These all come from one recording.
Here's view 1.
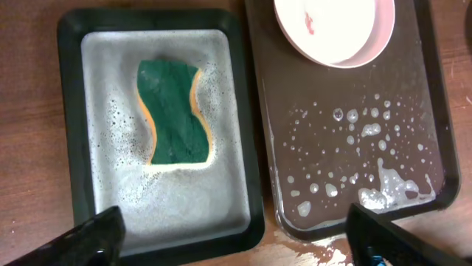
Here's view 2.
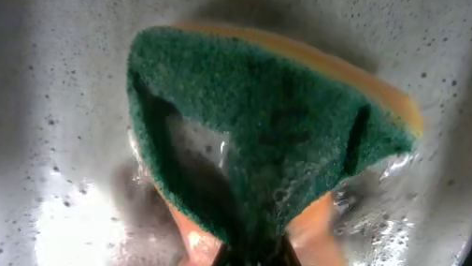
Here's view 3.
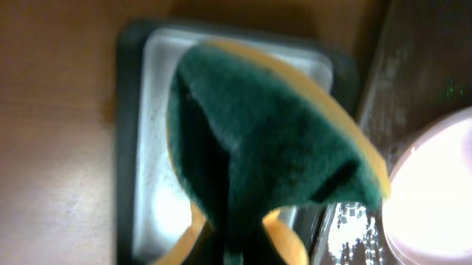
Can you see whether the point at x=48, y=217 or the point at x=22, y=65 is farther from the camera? The point at x=48, y=217.
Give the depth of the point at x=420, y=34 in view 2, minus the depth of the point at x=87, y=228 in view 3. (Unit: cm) -21.3 cm.
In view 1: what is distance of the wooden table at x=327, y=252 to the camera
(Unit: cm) 31.9 cm.
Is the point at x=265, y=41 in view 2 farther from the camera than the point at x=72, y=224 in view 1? No.
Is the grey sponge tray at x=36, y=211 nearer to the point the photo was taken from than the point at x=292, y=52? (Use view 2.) No.
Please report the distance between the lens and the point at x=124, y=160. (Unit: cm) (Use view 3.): 26.0 cm.
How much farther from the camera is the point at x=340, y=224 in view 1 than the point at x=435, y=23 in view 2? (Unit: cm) 23.8 cm.
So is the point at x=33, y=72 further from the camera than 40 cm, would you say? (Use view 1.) No.
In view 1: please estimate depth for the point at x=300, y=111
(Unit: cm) 32.7 cm.
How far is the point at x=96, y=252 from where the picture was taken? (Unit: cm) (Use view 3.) 31.0 cm.
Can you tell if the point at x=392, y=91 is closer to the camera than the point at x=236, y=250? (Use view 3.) No.
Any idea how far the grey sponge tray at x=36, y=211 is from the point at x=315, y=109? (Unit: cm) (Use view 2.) 10.0 cm.
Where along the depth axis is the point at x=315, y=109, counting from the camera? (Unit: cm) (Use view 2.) 7.8 cm.
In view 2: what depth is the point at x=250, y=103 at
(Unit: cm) 7.9 cm.
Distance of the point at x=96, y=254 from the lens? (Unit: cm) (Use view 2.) 11.3 cm.
